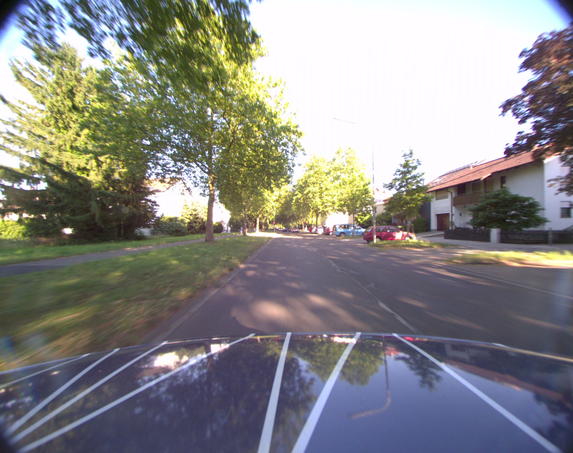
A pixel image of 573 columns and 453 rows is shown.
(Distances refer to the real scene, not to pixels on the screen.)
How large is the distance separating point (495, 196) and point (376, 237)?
9226 millimetres

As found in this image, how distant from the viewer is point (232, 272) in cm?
753

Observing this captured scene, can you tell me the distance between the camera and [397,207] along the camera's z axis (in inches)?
597

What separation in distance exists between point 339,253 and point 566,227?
18.5 metres

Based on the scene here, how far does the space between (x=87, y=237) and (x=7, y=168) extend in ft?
27.1

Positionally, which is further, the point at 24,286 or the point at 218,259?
the point at 218,259

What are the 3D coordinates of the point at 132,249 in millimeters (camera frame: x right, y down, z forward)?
(-10711, 1599, 14442)

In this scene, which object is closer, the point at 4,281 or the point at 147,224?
the point at 4,281

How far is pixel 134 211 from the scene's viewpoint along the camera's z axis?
72.4 feet

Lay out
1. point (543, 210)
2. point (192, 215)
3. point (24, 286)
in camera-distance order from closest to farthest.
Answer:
point (24, 286)
point (543, 210)
point (192, 215)

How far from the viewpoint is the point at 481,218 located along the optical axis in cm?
1574

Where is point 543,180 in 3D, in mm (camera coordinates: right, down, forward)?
(19660, -3514, 15506)

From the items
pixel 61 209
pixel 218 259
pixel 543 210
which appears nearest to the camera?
pixel 218 259

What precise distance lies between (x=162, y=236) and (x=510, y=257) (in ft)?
131

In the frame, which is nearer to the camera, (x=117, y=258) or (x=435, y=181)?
(x=117, y=258)

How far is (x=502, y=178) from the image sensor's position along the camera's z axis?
60.8 ft

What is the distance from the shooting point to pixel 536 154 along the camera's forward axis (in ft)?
32.8

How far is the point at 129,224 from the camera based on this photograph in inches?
974

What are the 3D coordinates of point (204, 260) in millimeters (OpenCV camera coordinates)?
(-3816, 1580, 9562)

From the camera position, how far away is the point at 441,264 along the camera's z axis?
8090 millimetres

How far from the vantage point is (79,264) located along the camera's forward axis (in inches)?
315

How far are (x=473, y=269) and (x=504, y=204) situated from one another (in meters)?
12.3

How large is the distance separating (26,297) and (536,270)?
14.1 meters
